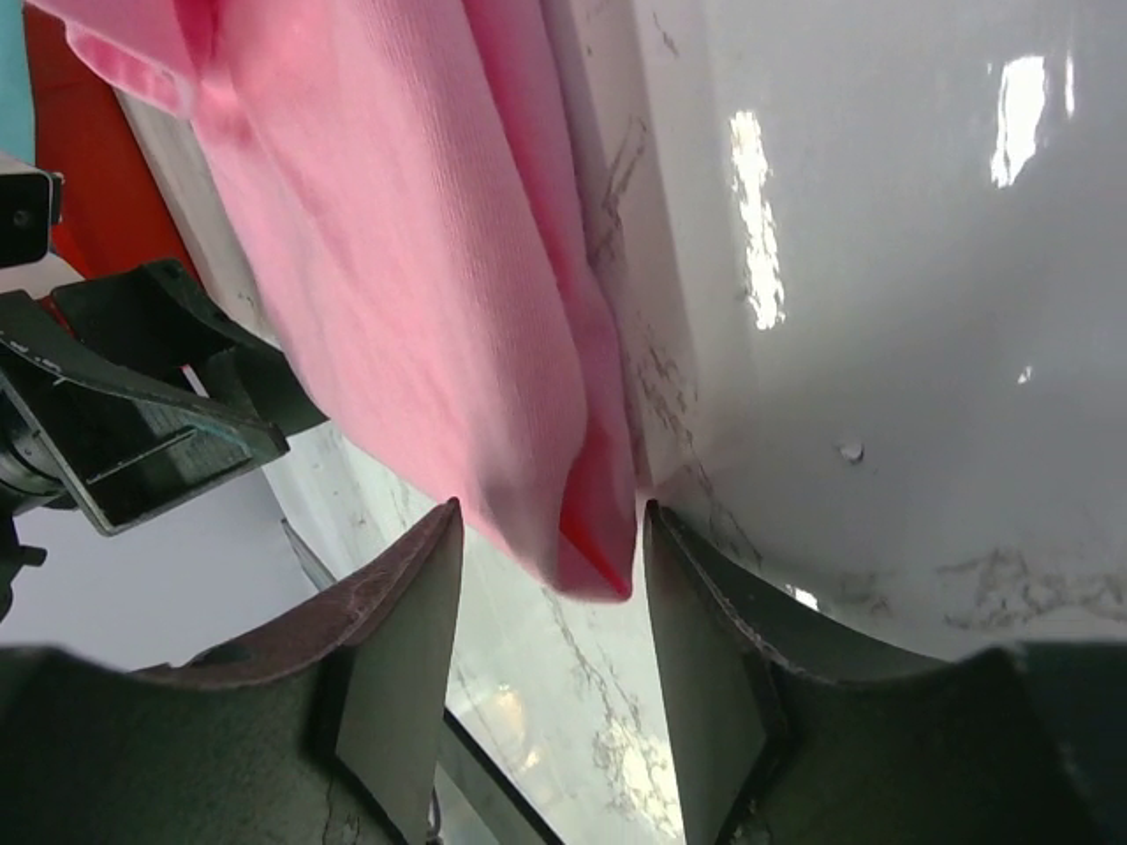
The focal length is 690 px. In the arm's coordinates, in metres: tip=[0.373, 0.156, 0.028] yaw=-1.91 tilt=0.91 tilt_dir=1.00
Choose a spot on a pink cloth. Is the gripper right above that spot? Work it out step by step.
Pink cloth: at (384, 136)
Where the gripper would land: (551, 520)
Gap right in the picture ≈ -0.030 m
Gap up in the picture ≈ 0.075 m
Picture right, in the arm's axes = (cos(yaw), sin(yaw)) = (cos(-1.91), sin(-1.91)) = (-0.333, -0.943)
Picture up, in the arm's axes = (-sin(yaw), cos(yaw)) = (0.943, -0.333)
Move = gap right × picture right + gap up × picture up = -0.030 × (-0.333, -0.943) + 0.075 × (0.943, -0.333) = (0.081, 0.003) m
Target = tip + move = (0.373, 0.156) + (0.081, 0.003) = (0.454, 0.159) m
Distance to move = √(0.081² + 0.003²) = 0.081 m
Lined up (within 0.02 m)? 0.081 ≥ 0.02, so no
